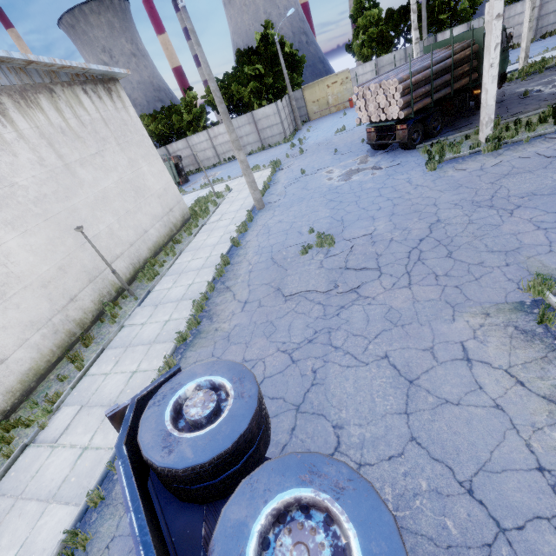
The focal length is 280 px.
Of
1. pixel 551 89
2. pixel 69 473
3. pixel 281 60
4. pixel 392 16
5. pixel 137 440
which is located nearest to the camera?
pixel 137 440

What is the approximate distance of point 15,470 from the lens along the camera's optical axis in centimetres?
650

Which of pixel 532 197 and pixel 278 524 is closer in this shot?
pixel 278 524

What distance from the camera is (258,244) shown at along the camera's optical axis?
11.9 m

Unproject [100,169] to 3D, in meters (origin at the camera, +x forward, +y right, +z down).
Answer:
(12.44, -7.95, -4.84)

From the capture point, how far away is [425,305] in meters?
6.37

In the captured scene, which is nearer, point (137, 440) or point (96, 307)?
point (137, 440)

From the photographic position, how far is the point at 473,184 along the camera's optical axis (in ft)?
32.5

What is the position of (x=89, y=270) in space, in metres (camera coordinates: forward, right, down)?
(11.18, -7.56, -0.30)

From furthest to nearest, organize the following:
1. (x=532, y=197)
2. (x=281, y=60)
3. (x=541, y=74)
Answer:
(x=281, y=60)
(x=541, y=74)
(x=532, y=197)

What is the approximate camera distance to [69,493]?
559 cm

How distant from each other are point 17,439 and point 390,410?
933 centimetres

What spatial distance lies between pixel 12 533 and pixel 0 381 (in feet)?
14.7

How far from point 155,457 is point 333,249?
26.4 ft

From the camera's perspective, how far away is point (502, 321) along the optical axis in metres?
5.45

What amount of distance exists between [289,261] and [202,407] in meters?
7.34

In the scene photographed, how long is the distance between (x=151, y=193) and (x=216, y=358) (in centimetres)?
1178

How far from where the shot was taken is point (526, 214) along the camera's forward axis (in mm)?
7711

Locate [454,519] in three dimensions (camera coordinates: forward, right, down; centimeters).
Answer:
(353, 225, 306)

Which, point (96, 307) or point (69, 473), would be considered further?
point (96, 307)

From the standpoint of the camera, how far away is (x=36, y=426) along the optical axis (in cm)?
746

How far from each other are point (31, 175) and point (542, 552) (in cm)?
1495

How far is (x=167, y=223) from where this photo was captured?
16.1 metres
